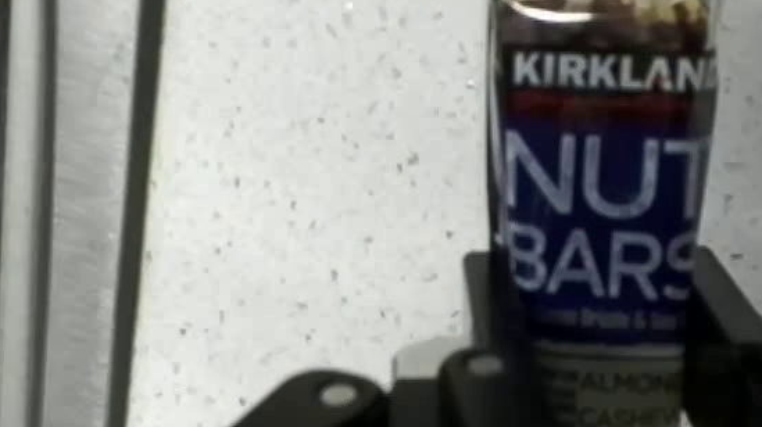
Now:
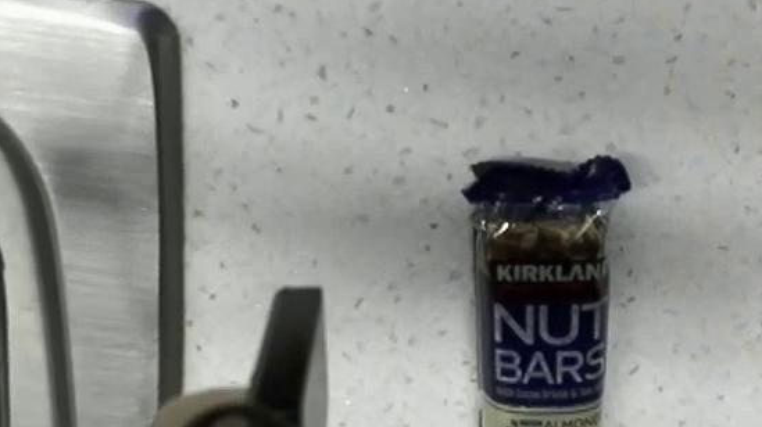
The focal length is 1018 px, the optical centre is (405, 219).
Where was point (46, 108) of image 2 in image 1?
out of view
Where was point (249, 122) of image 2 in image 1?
out of view
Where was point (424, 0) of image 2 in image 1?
out of view
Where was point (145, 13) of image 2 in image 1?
out of view
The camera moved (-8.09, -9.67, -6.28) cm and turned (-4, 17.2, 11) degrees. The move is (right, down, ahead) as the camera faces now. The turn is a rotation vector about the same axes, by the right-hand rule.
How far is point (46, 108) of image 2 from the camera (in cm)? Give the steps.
In image 1: out of view, so can't triangulate
Estimated depth: about 25.1 cm
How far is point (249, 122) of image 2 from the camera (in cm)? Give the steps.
In image 1: out of view, so can't triangulate
Estimated depth: about 25.9 cm
